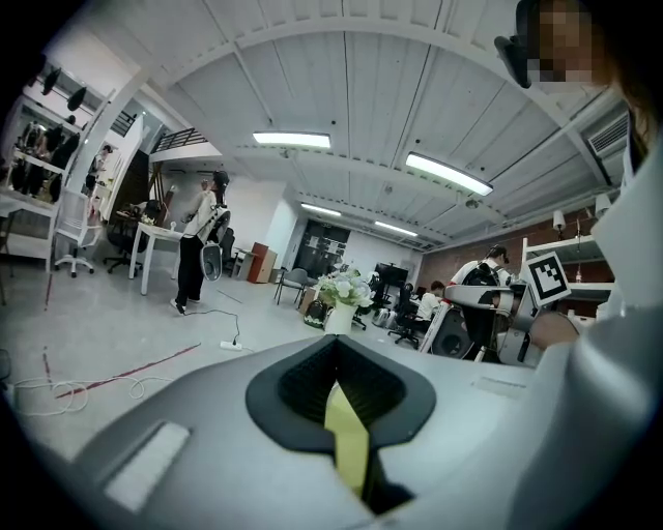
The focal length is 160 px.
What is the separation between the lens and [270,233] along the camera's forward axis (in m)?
3.936

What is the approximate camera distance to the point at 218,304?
6.084 ft

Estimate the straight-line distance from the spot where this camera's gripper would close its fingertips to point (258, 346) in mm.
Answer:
1683

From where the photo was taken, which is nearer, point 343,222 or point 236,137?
point 236,137

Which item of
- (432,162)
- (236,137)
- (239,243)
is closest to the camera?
(432,162)

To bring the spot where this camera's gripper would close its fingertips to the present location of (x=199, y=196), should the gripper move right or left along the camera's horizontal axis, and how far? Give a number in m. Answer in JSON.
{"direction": "left", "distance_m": 1.426}

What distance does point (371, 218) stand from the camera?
4.349m

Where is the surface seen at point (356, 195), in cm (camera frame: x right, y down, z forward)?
(59.2, -167.1, 369.4)

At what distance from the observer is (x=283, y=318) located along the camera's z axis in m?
2.312

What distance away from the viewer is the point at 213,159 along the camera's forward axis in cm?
294.3

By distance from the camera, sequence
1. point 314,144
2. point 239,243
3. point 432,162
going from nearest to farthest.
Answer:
point 432,162
point 314,144
point 239,243

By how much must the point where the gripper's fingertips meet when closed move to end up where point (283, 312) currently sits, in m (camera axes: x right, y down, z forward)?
(-0.864, 0.812, 2.448)

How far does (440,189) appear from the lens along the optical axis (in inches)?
88.51

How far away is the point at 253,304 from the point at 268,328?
744 mm

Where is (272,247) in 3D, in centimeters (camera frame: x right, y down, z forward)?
(-169.3, -39.9, 423.5)

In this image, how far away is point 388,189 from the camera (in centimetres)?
301.4

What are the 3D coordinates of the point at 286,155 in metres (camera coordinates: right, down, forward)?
(-0.771, -1.764, 2.243)

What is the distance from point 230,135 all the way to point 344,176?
99.64 inches

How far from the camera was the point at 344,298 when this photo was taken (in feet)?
1.563

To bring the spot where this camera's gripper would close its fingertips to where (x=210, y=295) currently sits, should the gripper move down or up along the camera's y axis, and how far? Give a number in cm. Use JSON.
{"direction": "down", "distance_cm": 45.8}

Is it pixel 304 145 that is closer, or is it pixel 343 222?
pixel 304 145

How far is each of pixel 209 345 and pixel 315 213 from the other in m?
4.271

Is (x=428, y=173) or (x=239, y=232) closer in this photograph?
(x=428, y=173)

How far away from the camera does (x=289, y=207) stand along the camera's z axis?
445.8 centimetres

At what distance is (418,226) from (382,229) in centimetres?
104.7

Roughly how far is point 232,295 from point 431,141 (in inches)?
148.47

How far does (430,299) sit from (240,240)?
4.583m
